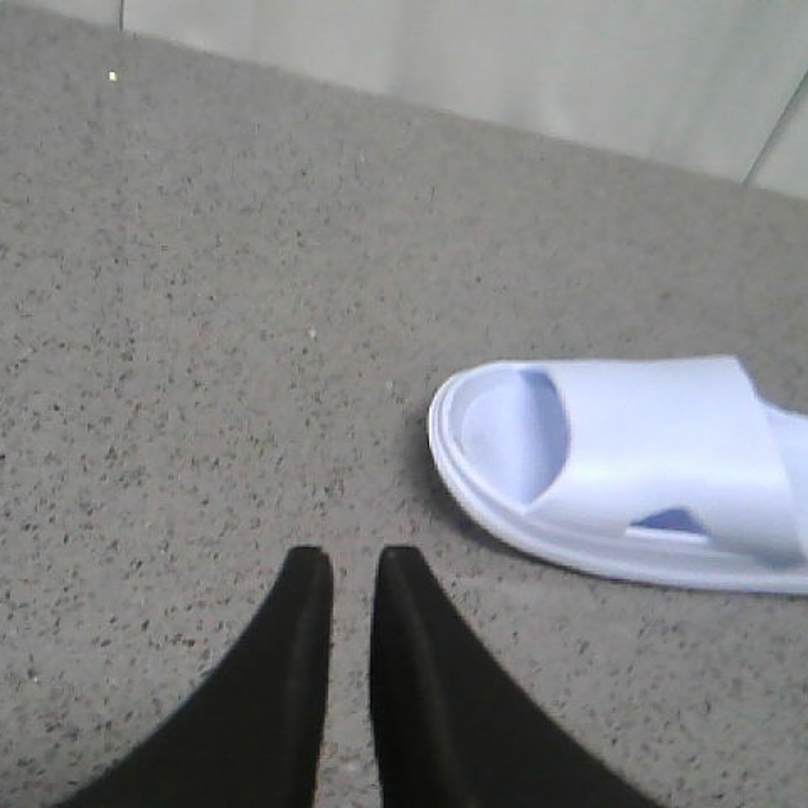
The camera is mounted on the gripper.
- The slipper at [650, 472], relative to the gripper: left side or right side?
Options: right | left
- right
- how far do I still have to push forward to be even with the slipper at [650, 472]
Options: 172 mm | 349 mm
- 172 mm
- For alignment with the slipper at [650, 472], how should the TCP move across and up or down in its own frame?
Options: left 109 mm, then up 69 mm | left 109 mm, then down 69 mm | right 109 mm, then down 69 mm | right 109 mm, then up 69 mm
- right 109 mm, then down 69 mm
